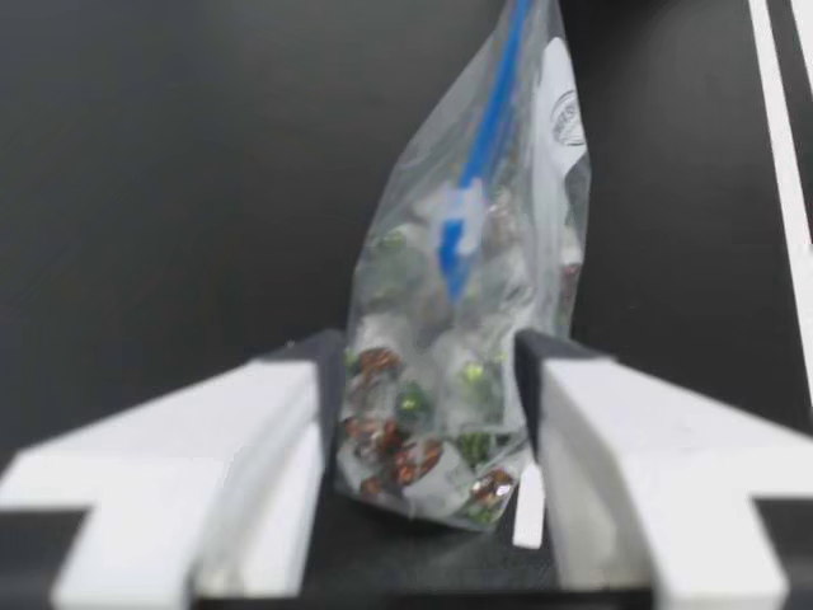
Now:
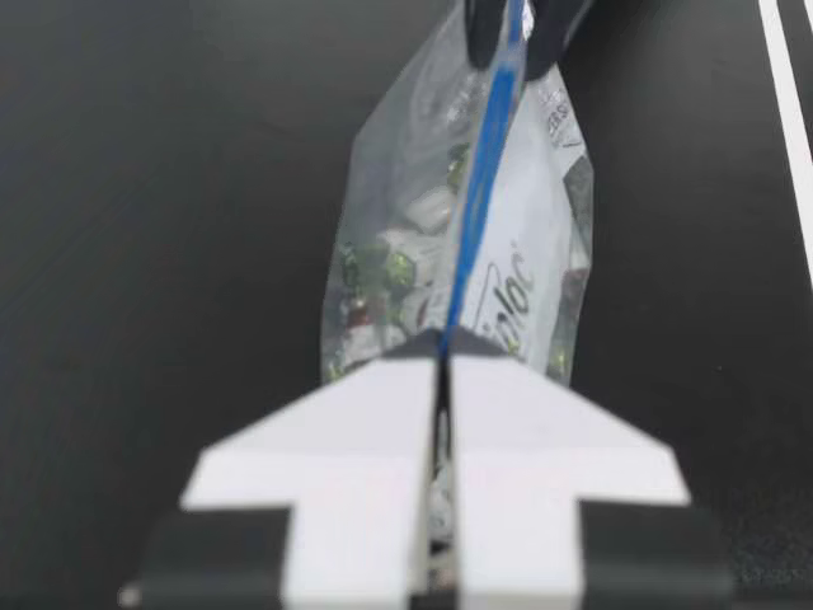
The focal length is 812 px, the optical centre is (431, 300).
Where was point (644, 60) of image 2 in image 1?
[642, 73]
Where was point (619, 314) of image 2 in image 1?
[612, 309]
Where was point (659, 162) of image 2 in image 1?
[654, 169]
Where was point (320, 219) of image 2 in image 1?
[332, 209]
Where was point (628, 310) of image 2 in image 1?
[620, 306]
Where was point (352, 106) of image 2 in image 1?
[364, 105]
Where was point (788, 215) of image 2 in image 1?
[773, 223]
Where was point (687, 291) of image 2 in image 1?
[677, 290]
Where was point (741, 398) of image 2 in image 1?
[724, 390]
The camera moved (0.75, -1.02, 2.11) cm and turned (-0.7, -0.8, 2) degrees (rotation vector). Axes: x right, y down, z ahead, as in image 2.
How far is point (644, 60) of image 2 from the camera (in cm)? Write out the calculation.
In image 1: (642, 73)
Lens distortion: small
Without the rotation = (642, 73) rotated by (0.7, 0.8, -2) degrees = (647, 54)
Parallax in y = 54 - 60 = -6 px, too small to triangulate
Estimated depth: about 50.5 cm
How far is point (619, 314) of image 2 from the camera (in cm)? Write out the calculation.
In image 1: (612, 309)
Lens distortion: small
Without the rotation = (612, 309) rotated by (0.7, 0.8, -2) degrees = (624, 293)
Parallax in y = 293 - 314 = -21 px
Pixels from centre = 293 - 300 = -7 px
Depth = (focal length * move down - pixels from centre * move ahead) / parallax = (812 * (-1.02) - (-7) * 2.11) / (-21) = (-828.24 - (-14.77)) / (-21) = -813.47 / (-21) = 38.7 cm
